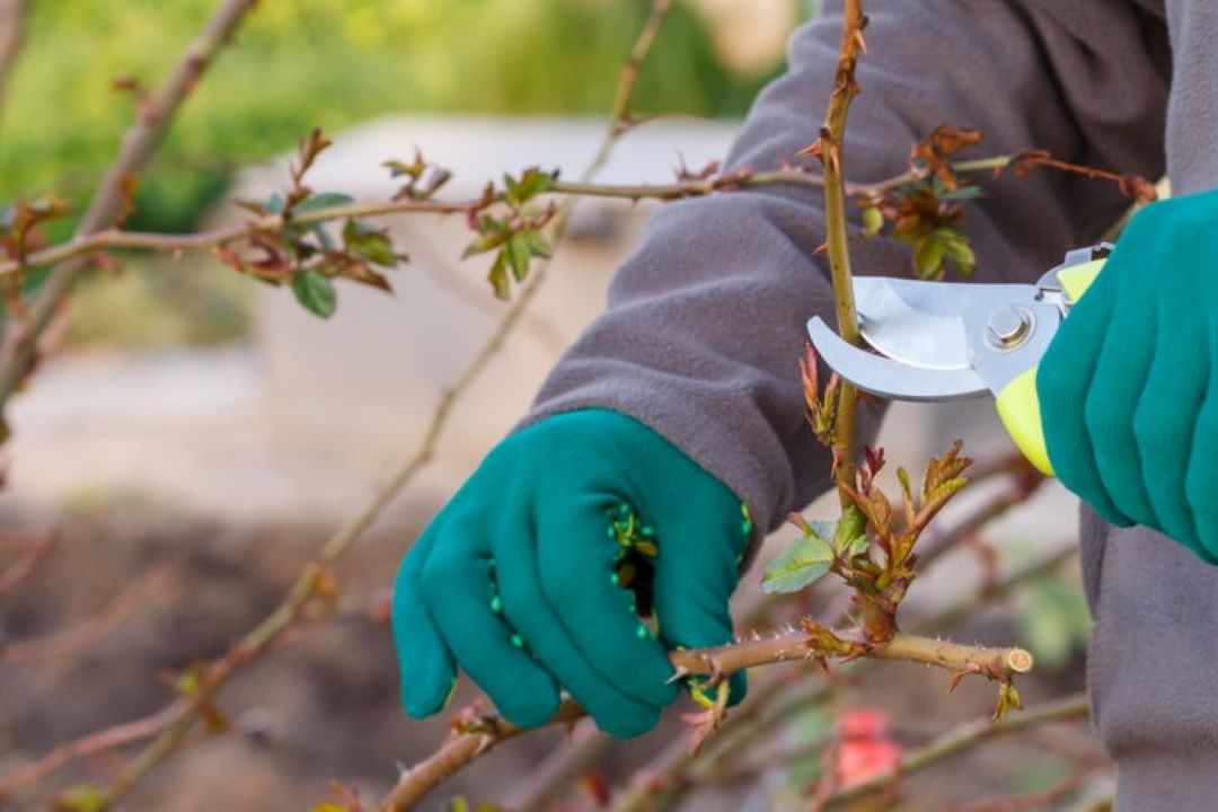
(1) How far back from the lens is the green gardening glove at pixel 571,576?
Solution: 38.3 in
(2) Please report the distance between the lens and the pruning shears.
Solution: 36.1 in
(3) distance from the metal blade at pixel 929,317 to the pruning shears at pixel 1006,369?
Solution: 1.9 in
(4) Between the surface at 550,501 and the green gardening glove at pixel 571,576, how far is it?
Solution: 1.1 in
(5) i need the depth for the metal blade at pixel 929,317
Solution: 37.6 in
(6) Camera-to-stem with thorn at pixel 709,667 range?
Solution: 37.1 in
(7) Is the separation between the surface at 874,642 and the camera under 70 in?
Solution: yes
